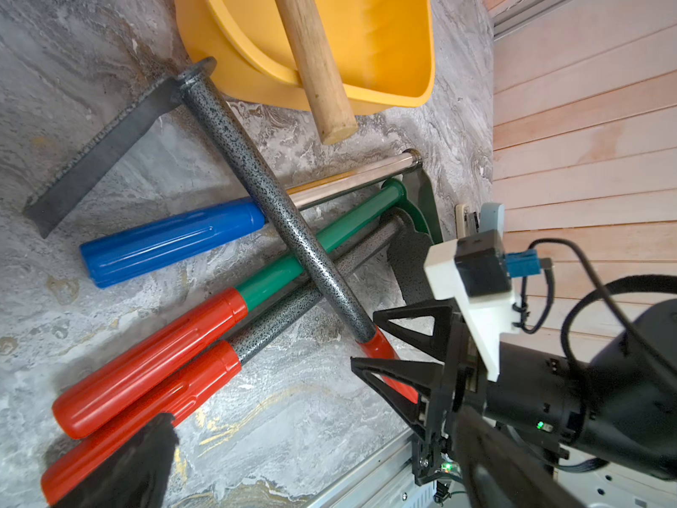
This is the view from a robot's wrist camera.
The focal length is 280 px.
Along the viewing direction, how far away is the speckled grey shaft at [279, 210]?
19.5 cm.
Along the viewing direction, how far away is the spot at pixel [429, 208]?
36.4 cm.
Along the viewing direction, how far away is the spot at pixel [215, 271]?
20.7 cm.
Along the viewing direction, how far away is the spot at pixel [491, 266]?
18.0 cm.
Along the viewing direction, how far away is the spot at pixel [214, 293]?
20.6 cm.
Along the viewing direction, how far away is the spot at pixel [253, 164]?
18.4 cm.
